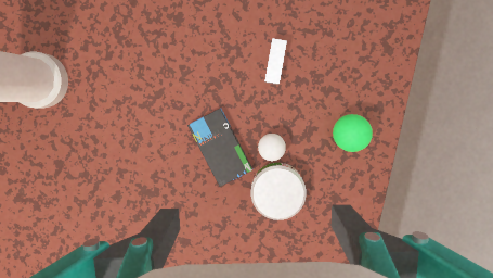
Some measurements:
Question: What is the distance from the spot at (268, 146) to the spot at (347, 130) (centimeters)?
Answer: 11.6

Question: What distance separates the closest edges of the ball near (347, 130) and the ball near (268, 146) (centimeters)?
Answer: 7.4

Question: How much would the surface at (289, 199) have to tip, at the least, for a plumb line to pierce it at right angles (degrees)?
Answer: 0

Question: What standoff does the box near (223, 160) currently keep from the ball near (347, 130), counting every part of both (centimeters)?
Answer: 13.6

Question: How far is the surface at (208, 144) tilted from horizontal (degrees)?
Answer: 0

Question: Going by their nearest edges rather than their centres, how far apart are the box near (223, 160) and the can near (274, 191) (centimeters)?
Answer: 0.9

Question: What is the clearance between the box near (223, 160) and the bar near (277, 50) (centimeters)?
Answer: 8.2

